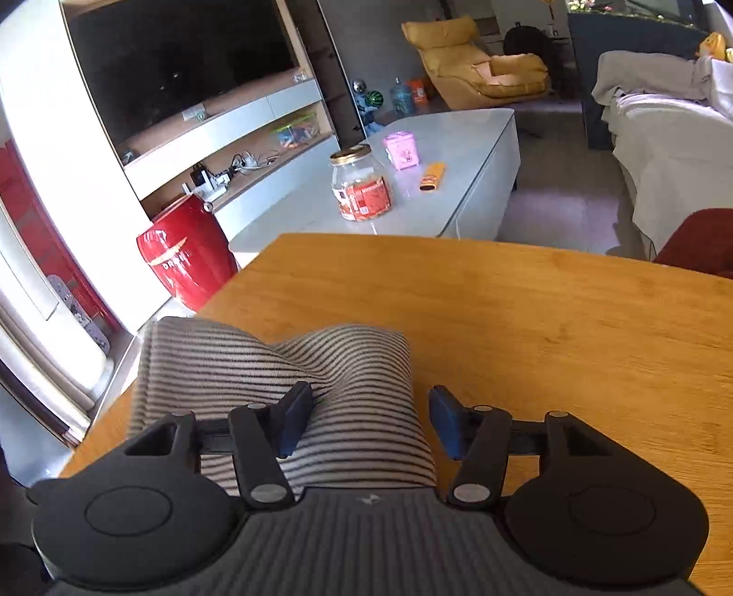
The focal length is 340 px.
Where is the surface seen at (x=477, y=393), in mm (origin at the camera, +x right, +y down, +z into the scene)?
(68, 58, 200)

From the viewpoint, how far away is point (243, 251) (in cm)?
81.6

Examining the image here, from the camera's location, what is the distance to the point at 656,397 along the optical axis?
0.146 m

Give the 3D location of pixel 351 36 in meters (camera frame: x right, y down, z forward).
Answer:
(-0.155, -2.671, 2.766)

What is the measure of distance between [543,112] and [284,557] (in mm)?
3375

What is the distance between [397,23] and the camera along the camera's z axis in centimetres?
337.7

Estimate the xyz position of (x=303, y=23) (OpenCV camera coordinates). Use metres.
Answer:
(-0.527, -2.303, 2.174)

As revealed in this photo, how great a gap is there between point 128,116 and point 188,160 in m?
0.503

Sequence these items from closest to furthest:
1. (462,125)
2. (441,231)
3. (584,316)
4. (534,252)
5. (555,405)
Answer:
(555,405) < (584,316) < (534,252) < (441,231) < (462,125)

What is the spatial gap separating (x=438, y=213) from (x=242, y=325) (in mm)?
442

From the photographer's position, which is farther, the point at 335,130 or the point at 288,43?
the point at 335,130

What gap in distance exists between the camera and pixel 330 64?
252.4cm

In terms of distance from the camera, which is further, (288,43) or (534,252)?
(288,43)

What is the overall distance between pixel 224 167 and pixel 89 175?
1.102m

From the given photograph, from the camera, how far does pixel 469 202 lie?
693 millimetres

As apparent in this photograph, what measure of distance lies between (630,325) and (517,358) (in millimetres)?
92

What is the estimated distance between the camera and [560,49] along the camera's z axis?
254.6 centimetres

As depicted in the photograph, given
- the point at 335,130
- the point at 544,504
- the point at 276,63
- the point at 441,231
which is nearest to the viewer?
the point at 544,504

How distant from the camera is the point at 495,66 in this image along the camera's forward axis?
6.297 ft

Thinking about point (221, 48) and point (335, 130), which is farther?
point (335, 130)

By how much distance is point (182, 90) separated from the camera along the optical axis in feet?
5.343

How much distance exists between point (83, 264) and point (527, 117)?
3290 mm

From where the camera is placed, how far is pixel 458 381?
0.211 m
